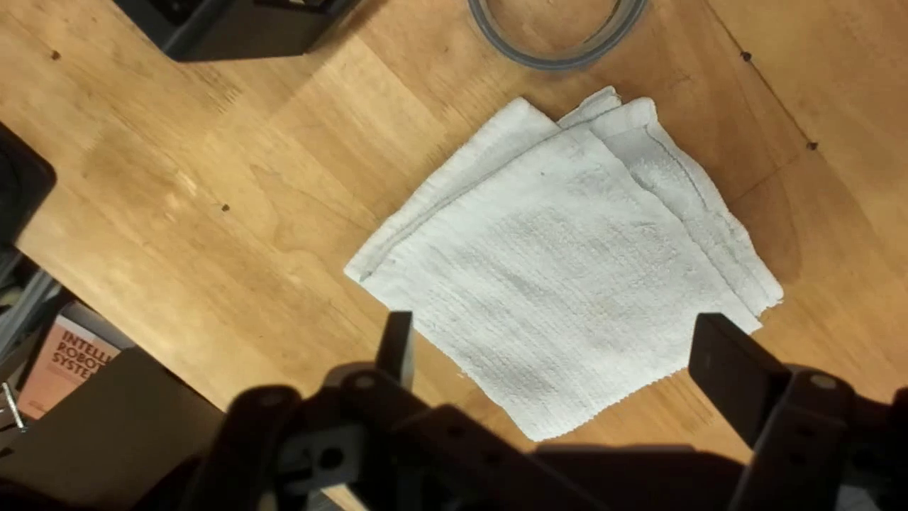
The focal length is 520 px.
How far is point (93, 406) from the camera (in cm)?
79.0
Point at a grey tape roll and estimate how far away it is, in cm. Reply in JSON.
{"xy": [584, 54], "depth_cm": 27.6}
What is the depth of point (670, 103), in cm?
31.0
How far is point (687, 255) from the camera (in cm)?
33.2
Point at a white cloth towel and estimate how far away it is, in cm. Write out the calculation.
Pixel: (556, 254)
Edges: (447, 354), (699, 167)
Size in the image = √((699 − 447)² + (354 − 167)²) = 314 px
Actual size ≈ 21.0 cm
Depth = focal length × actual size ÷ size in the image = 520 × 21.0 ÷ 314 = 34.8 cm
